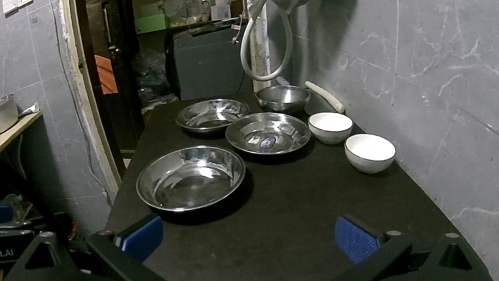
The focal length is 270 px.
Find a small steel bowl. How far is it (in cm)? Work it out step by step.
Location: (204, 117)
Edge pixels: (177, 124), (247, 107)
Apparent size = sqrt((247 - 177)^2 + (124 - 107)^2) = 72 px
Real size: about 16.4 cm
Distance = focal length * real size / apparent size = 270 * 16.4 / 72 = 61.5 cm
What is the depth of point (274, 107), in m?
0.576
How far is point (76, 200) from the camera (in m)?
1.149
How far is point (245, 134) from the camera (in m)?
0.538
